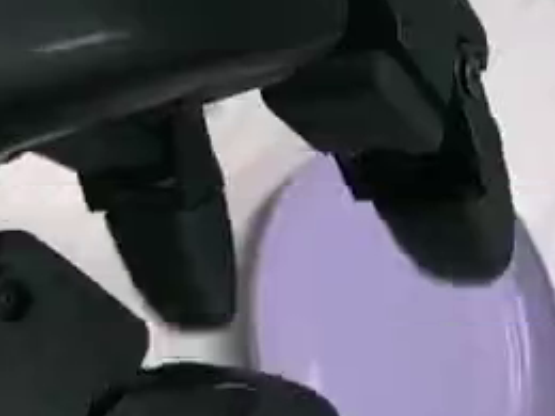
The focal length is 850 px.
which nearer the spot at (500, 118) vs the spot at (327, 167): The spot at (327, 167)
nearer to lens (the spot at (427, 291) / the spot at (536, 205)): The spot at (427, 291)
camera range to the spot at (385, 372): 37.7 centimeters
